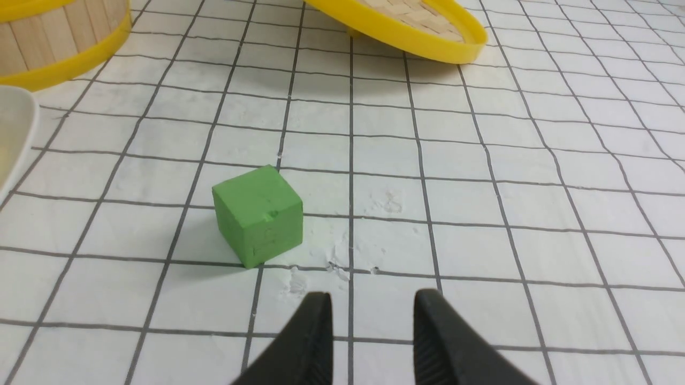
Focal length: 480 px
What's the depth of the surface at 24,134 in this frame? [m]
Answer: about 0.280 meters
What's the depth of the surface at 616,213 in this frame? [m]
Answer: about 0.310 meters
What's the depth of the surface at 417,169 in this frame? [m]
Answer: about 0.324 meters
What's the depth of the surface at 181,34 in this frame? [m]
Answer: about 0.426 meters
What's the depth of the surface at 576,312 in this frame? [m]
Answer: about 0.253 meters
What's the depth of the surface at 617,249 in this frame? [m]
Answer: about 0.288 meters
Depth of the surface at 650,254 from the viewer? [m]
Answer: about 0.287 meters
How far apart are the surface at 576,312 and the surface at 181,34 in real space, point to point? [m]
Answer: about 0.376 meters
